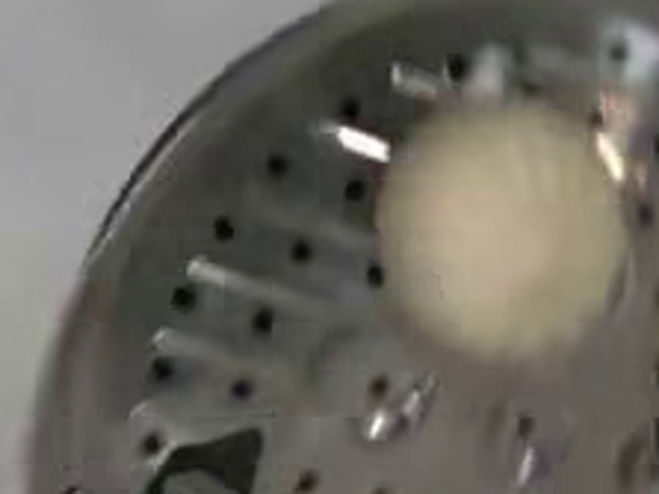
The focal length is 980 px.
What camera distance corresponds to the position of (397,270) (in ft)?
0.930

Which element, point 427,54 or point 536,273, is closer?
point 536,273

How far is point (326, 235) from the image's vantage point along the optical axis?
30.3 centimetres

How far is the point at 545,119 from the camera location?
0.904ft

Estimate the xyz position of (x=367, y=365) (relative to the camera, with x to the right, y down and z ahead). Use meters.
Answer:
(0.013, 0.037, 0.311)

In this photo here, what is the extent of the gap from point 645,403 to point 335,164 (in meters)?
0.135

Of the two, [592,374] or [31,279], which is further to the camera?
[31,279]

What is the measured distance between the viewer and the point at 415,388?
0.314 meters

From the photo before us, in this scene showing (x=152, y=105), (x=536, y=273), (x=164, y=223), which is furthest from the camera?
(x=152, y=105)

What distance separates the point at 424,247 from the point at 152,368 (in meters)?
0.091

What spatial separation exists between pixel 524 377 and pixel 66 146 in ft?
0.738

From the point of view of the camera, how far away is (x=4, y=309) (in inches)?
17.11

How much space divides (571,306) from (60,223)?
0.245m

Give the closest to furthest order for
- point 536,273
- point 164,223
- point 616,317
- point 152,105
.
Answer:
1. point 536,273
2. point 164,223
3. point 616,317
4. point 152,105

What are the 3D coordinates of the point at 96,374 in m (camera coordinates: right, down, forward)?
(-0.067, 0.036, 0.289)

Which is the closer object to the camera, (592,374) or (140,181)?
(140,181)

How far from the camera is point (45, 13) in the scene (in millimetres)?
421

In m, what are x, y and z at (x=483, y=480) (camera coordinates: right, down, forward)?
(0.052, 0.077, 0.323)

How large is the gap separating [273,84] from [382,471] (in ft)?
0.420

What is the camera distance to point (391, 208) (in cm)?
28.1

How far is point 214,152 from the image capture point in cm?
28.9

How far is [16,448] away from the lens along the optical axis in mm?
443

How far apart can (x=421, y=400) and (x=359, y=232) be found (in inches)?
2.32
